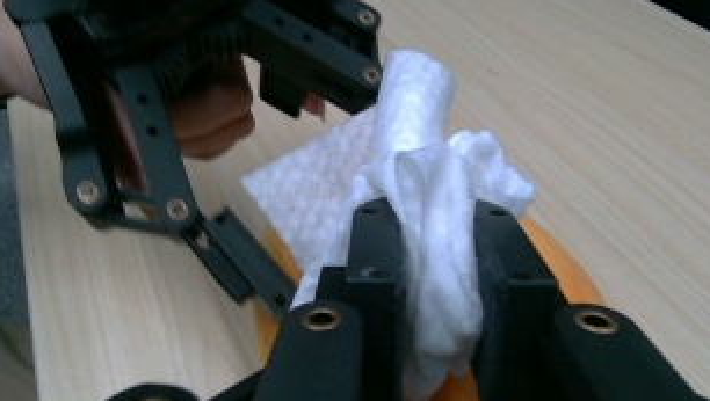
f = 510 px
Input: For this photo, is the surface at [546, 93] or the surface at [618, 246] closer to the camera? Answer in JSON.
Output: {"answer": "surface at [618, 246]"}
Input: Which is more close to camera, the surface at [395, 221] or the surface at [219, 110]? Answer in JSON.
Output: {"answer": "surface at [395, 221]"}
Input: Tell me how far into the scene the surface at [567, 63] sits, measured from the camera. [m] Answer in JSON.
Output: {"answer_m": 0.425}
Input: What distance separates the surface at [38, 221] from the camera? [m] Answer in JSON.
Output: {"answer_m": 0.278}
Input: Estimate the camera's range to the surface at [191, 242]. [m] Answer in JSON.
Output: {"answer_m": 0.139}
